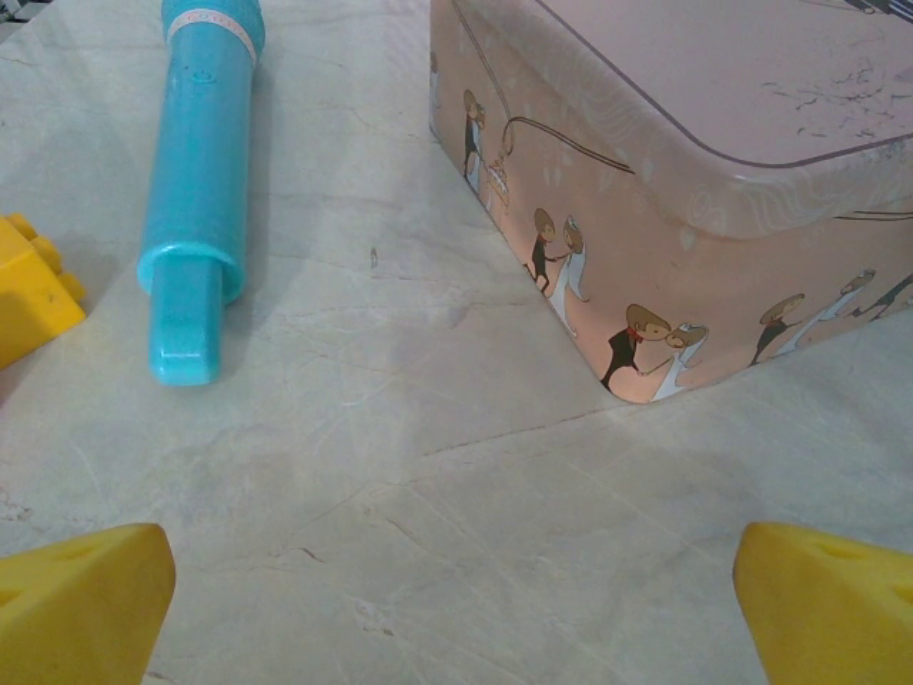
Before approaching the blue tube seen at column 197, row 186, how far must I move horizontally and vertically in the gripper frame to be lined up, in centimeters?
8.3cm to the left, 3.9cm up.
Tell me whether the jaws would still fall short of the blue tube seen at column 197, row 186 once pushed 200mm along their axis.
No.
